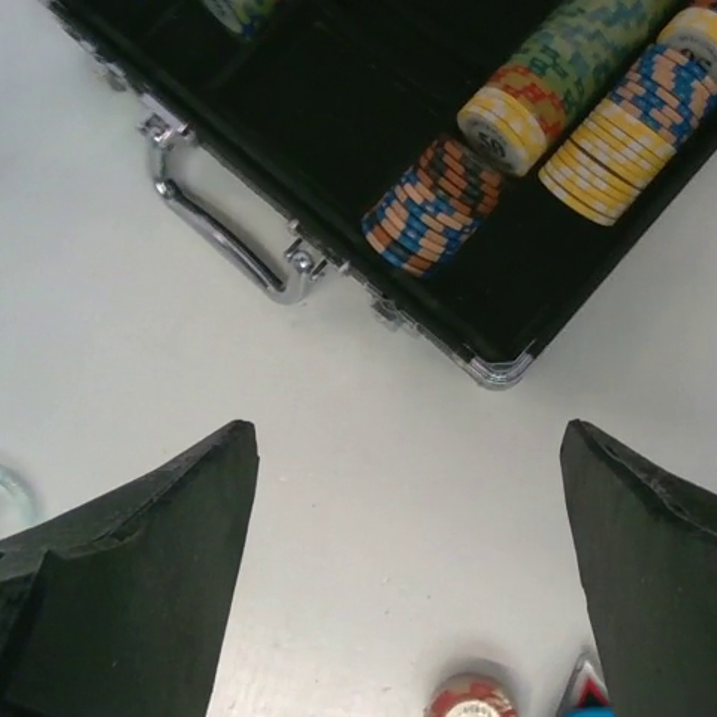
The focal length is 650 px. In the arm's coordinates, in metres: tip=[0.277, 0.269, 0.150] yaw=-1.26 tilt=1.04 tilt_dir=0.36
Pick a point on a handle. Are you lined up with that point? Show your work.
Handle: pixel (166, 135)
Going straight down, the gripper lands at: (437, 441)
Gap right in the picture ≈ -0.121 m
Gap up in the picture ≈ 0.138 m
Picture right, in the arm's axes = (cos(yaw), sin(yaw)) = (cos(-1.26), sin(-1.26)) = (0.306, -0.952)
Picture up, in the arm's axes = (-sin(yaw), cos(yaw)) = (0.952, 0.306)
Move = gap right × picture right + gap up × picture up = -0.121 × (0.306, -0.952) + 0.138 × (0.952, 0.306) = (0.094, 0.157) m
Target = tip + move = (0.277, 0.269) + (0.094, 0.157) = (0.371, 0.426) m
Length of the move = √(0.094² + 0.157²) = 0.183 m
Lined up (within 0.02 m)? 0.183 ≥ 0.02, so no
